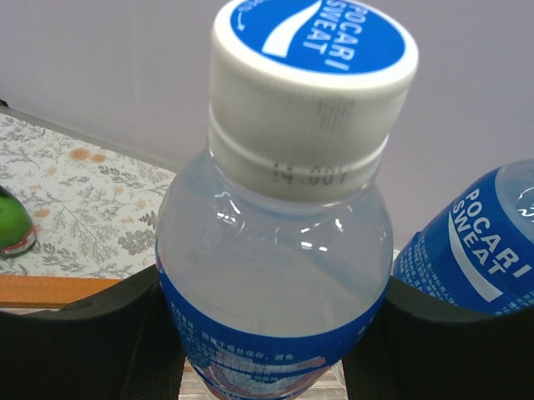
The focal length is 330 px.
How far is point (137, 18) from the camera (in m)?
0.538
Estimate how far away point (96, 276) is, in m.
0.524
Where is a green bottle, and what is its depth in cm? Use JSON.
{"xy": [17, 235], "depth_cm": 48.8}
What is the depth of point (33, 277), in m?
0.216
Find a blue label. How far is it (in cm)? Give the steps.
Pixel: (329, 37)
Opposite edges: (238, 37), (401, 37)
Span in the image = 401 - 238 = 163 px
Real span ≈ 2.7 cm
Distance from the camera = focal length · real span / span in the image = 330 · 2.7 / 163 = 5.5 cm
